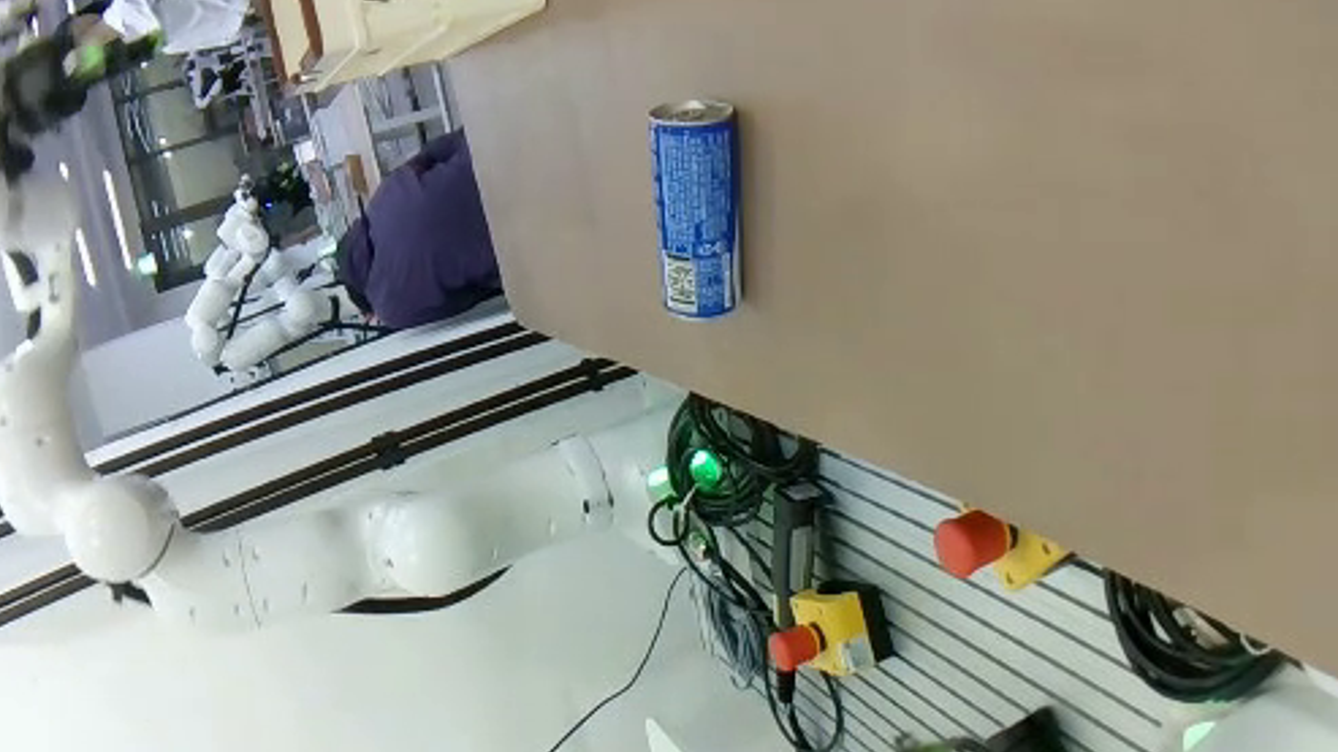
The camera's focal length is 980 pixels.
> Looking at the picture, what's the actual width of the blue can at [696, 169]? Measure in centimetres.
4.9 centimetres.
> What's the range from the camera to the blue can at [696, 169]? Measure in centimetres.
56.2 centimetres.
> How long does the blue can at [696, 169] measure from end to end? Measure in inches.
5.6 inches.
